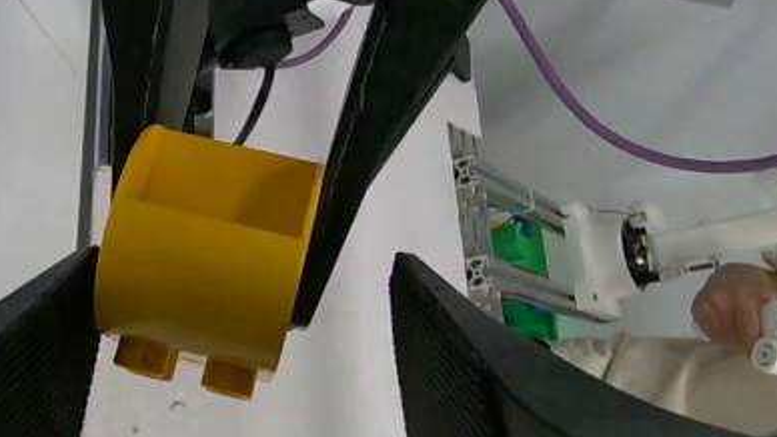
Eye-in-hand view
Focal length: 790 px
How far are the pincers' tips from the lego at (209, 257)?
A) 0.5 inches
B) 1.1 inches
C) 2.1 inches
Answer: B
